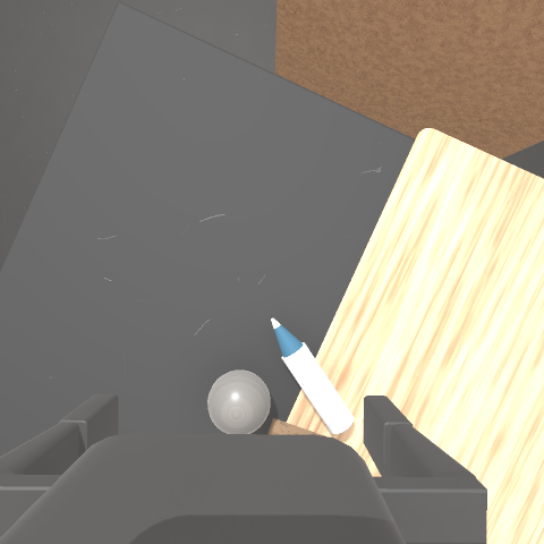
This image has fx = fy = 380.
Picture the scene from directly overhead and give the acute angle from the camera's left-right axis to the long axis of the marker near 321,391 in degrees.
57
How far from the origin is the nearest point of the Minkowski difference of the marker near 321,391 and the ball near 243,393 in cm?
1.8
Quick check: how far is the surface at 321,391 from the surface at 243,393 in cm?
5.2
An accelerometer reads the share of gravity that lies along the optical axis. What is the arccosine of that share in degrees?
2
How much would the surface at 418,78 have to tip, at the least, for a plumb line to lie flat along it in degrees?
0
